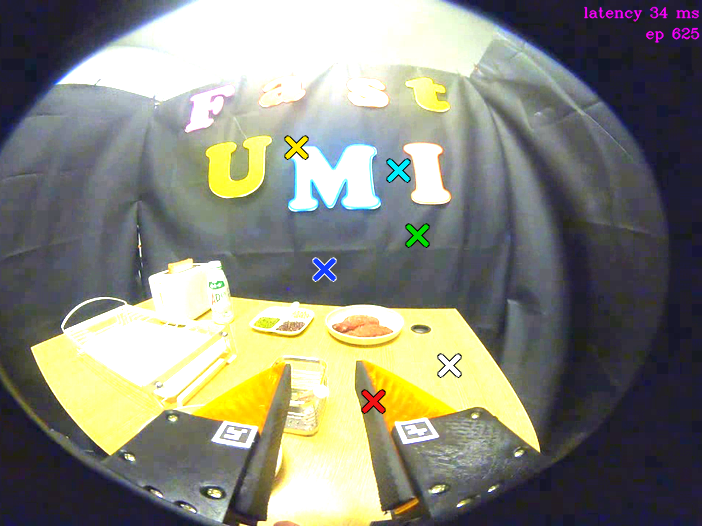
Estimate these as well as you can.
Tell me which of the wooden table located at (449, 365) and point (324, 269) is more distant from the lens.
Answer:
Point (324, 269)
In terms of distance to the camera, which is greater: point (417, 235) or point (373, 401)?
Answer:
Point (417, 235)
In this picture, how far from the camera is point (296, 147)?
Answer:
Approximately 82.1 centimetres
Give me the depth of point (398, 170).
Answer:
Approximately 83.9 centimetres
